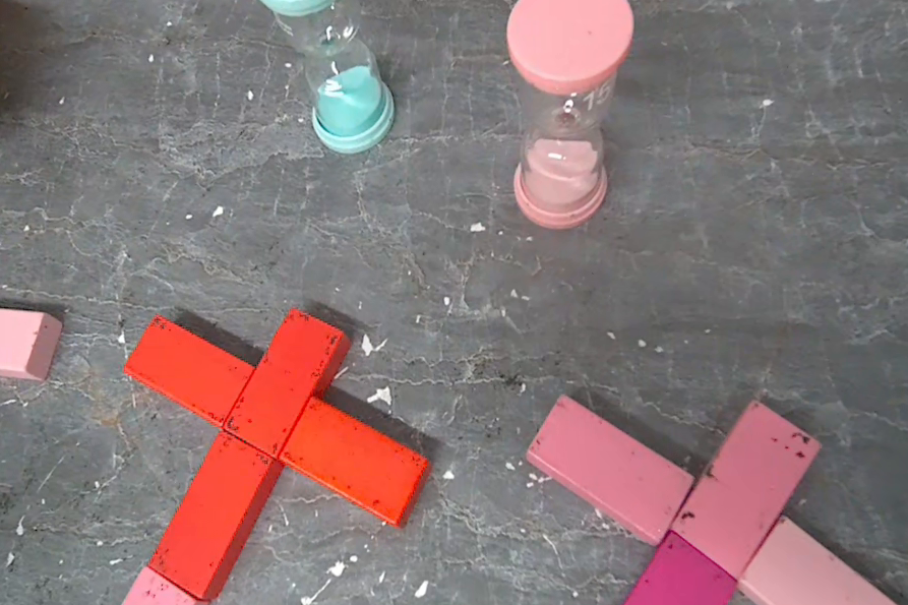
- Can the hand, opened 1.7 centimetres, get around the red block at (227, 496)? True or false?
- False
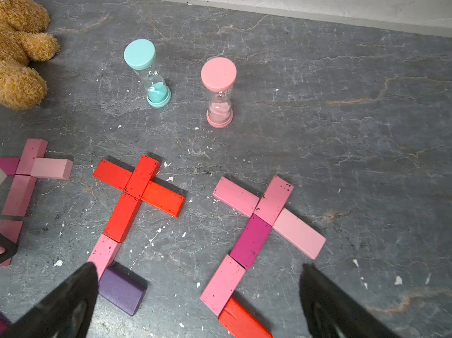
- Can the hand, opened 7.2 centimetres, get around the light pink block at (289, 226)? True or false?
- True
